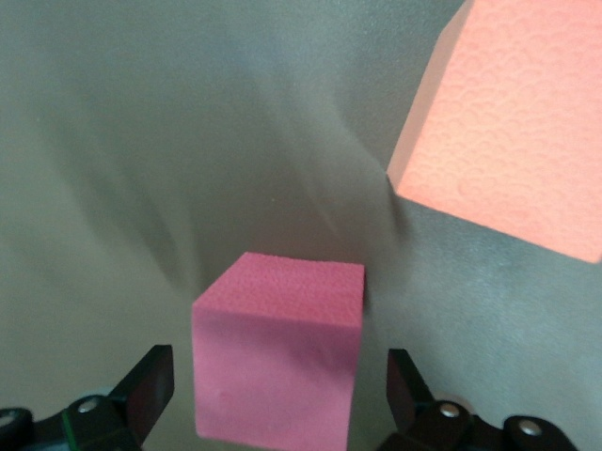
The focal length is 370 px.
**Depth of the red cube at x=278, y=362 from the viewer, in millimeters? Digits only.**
129

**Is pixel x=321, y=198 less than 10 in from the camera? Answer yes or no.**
Yes

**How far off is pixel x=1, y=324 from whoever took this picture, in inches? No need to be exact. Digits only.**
9

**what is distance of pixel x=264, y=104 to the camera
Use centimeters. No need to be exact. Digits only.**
16

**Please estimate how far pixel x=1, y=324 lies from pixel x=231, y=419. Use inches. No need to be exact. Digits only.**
7

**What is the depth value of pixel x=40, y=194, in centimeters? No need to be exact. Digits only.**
19

